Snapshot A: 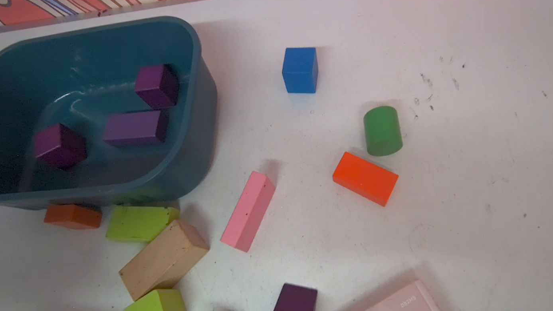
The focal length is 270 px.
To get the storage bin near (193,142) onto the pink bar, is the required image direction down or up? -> Down
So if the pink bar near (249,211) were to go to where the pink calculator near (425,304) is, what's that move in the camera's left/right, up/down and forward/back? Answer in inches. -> 5.1 inches to the right / 2.3 inches down / 1.2 inches back
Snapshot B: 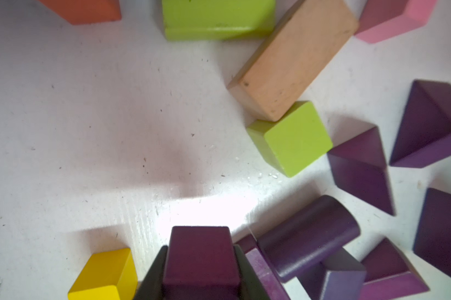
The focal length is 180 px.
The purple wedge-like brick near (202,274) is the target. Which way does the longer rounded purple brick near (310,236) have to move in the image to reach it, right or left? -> Left
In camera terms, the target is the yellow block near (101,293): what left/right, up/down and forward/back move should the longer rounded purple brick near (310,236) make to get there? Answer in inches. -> 5.1 inches to the left / 1.1 inches down / 0.3 inches back
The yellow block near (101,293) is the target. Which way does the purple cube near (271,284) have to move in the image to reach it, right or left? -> Left
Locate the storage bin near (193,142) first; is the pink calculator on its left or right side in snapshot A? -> Right
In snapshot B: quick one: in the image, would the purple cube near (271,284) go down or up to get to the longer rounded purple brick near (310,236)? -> Up
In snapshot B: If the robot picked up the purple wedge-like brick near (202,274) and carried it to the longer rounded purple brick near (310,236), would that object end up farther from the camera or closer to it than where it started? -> Farther
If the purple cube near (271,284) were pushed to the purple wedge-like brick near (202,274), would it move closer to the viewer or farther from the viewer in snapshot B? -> Closer
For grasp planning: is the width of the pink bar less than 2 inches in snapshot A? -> Yes
